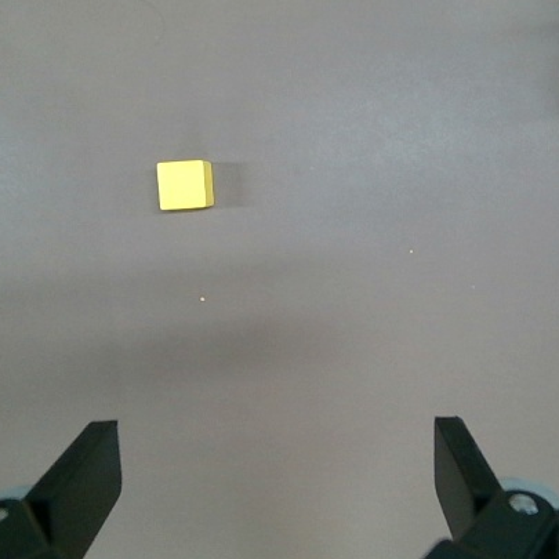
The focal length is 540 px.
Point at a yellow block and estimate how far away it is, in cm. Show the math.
Location: (185, 180)
Edges: (159, 186), (212, 183)
Span in pixels = sqrt((212 - 159)^2 + (186 - 183)^2) = 53 px
Actual span: about 5.5 cm
Distance from the camera = focal length * actual span / span in pixels = 540 * 5.5 / 53 = 56.0 cm
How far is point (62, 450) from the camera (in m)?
0.640
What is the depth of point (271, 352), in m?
0.624
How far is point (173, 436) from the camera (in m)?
0.636
